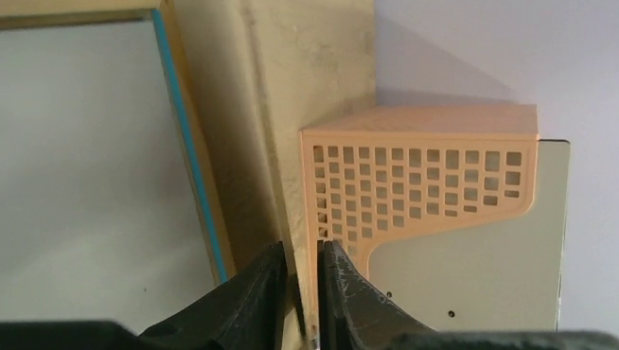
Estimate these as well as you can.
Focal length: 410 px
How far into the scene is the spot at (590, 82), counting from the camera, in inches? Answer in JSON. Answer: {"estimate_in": 25.2}
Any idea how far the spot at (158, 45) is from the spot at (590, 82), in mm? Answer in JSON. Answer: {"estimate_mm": 657}
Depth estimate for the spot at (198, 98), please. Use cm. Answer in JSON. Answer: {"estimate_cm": 36.5}
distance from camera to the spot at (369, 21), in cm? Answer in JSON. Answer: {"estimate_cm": 72.5}
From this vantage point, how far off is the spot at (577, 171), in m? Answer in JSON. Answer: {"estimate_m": 0.673}
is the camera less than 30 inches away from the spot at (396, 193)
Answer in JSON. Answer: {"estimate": true}
